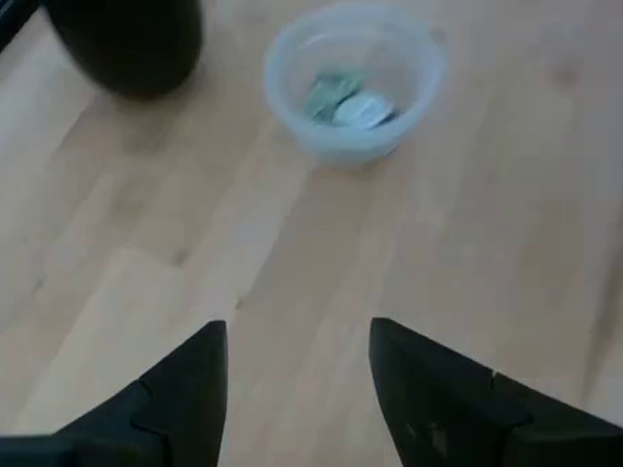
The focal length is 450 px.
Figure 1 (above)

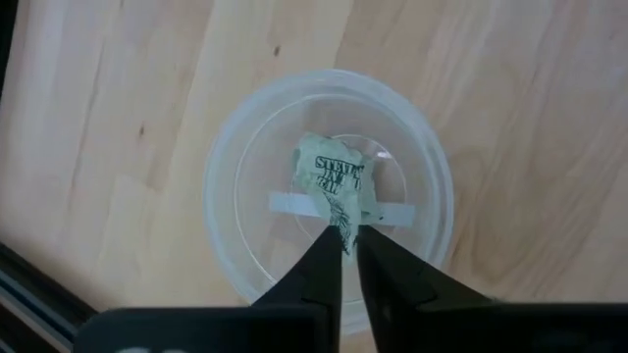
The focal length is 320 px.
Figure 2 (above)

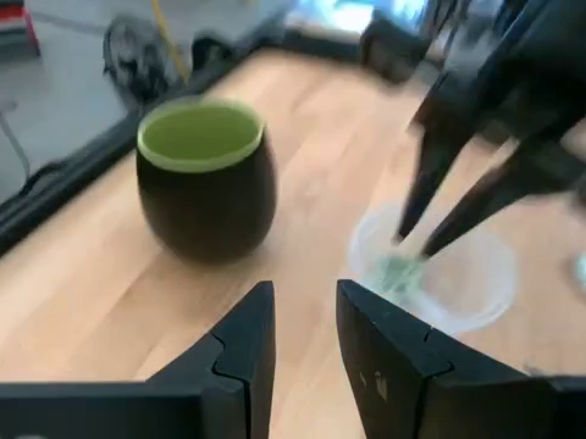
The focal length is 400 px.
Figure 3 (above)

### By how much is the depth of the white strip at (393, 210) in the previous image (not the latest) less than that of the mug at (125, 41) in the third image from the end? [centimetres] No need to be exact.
11 centimeters.

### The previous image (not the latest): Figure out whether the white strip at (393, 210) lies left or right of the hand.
Right.

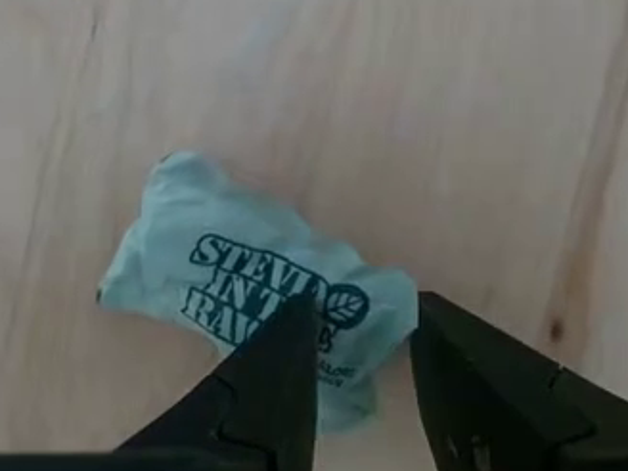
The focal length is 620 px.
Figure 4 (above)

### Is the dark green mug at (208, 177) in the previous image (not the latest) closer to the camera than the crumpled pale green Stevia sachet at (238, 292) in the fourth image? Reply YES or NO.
NO.

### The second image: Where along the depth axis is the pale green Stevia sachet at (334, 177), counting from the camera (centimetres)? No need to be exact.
16 centimeters.

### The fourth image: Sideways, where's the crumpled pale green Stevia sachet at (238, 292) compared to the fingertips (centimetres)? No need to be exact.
Left by 2 centimeters.

